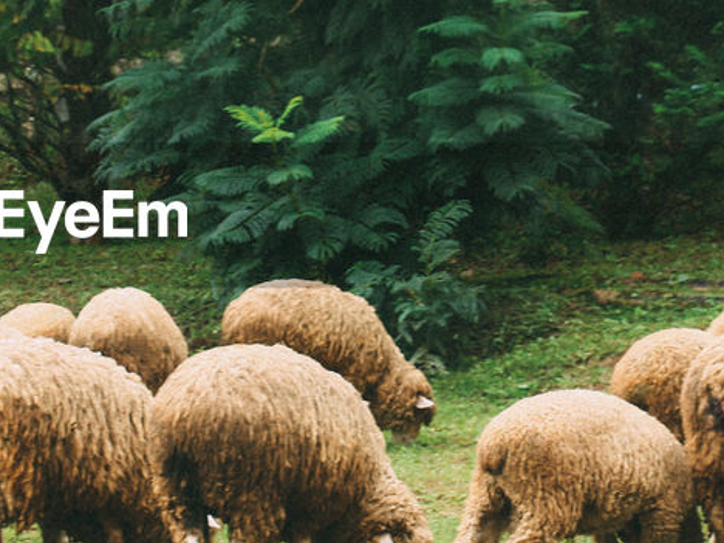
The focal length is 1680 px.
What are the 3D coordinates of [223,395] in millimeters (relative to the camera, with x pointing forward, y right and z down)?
(7635, -631, 562)

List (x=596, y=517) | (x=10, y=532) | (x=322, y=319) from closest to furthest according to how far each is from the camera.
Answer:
(x=596, y=517), (x=10, y=532), (x=322, y=319)

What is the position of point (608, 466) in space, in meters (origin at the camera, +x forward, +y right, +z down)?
(7.15, 1.03, 0.81)

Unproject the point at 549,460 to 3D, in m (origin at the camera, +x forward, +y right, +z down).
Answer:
(7.06, 0.77, 0.78)

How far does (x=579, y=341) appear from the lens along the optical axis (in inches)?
580

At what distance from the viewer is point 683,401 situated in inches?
300

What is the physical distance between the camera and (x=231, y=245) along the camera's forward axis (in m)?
15.4

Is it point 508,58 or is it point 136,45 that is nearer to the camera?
point 508,58

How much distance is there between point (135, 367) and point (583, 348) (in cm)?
478

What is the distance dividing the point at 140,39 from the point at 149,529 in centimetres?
1002

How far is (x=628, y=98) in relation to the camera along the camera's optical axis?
18.6m

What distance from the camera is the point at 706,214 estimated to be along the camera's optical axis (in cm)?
1954

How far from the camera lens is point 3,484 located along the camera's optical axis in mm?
7671

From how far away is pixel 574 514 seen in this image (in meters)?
7.11

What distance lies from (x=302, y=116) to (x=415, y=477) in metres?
5.05

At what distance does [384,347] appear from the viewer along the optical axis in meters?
12.7

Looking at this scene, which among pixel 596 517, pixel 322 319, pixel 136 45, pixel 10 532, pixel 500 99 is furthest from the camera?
pixel 136 45

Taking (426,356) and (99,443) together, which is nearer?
(99,443)

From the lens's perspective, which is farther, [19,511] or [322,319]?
[322,319]

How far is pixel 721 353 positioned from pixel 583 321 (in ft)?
25.5

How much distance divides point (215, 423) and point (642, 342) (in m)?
2.94

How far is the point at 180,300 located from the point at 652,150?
18.0ft

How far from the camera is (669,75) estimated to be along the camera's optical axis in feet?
58.5
